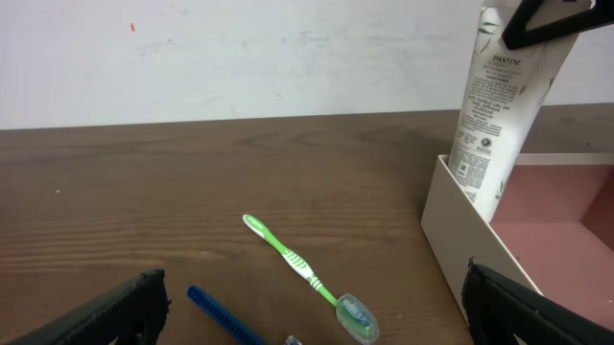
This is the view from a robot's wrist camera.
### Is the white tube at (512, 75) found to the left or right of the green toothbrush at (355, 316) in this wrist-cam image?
right

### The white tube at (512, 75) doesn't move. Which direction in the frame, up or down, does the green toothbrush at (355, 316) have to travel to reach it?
up

